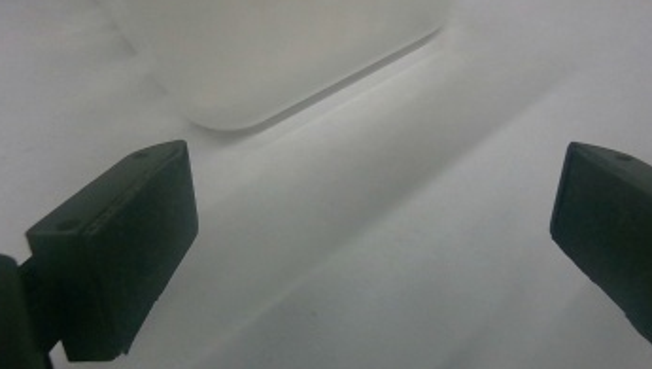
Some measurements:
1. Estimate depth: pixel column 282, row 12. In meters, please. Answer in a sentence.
Measured from the camera, pixel column 282, row 12 is 0.132 m away.
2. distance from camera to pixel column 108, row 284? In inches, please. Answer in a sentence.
The range from the camera to pixel column 108, row 284 is 2.6 in.
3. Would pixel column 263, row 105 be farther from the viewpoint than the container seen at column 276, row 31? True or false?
true
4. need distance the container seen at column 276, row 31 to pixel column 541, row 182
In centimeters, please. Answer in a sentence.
Pixel column 541, row 182 lies at a distance from the container seen at column 276, row 31 of about 10.7 cm.
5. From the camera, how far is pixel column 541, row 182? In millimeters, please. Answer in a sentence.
From the lens, pixel column 541, row 182 is about 145 mm away.
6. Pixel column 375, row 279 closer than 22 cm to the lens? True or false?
true
